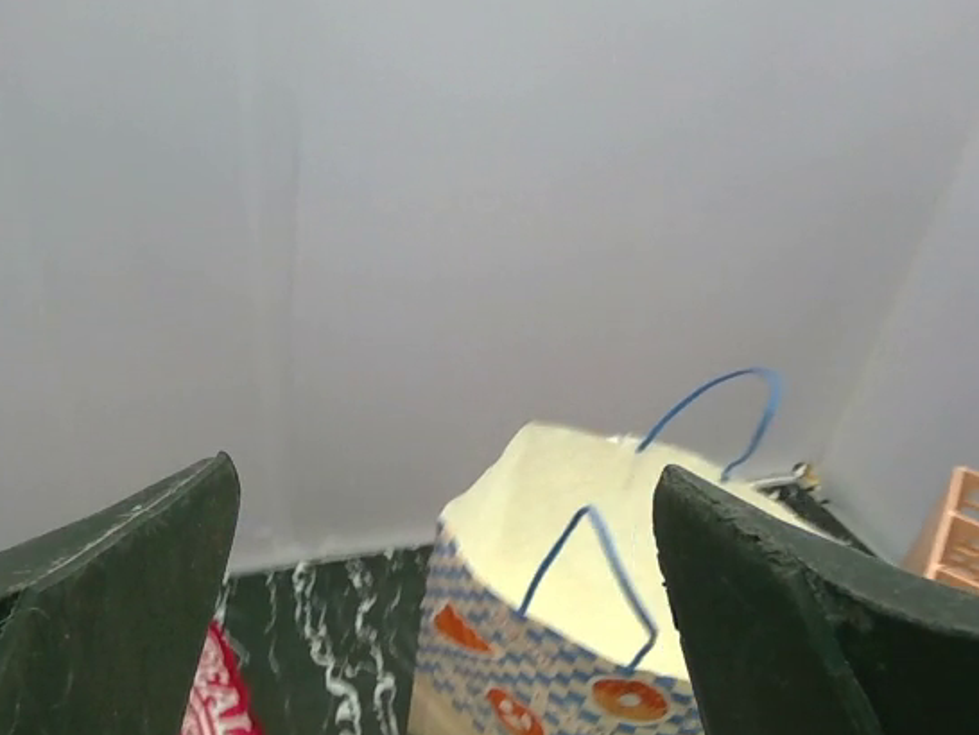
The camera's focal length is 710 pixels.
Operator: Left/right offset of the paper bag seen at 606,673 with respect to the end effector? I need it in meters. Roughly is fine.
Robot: 0.09 meters to the right
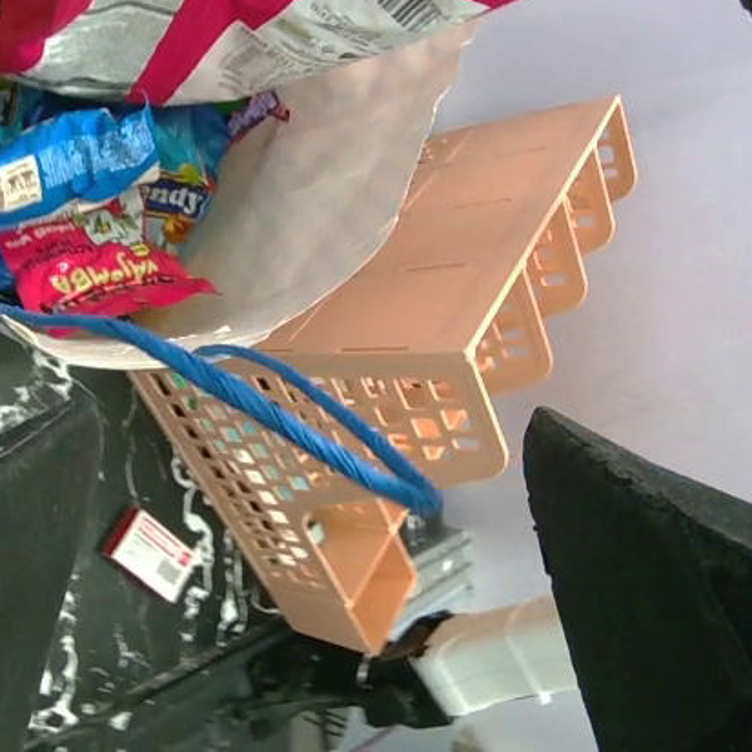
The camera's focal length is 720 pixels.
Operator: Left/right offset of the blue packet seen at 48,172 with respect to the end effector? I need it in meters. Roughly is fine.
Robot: 0.12 meters to the left
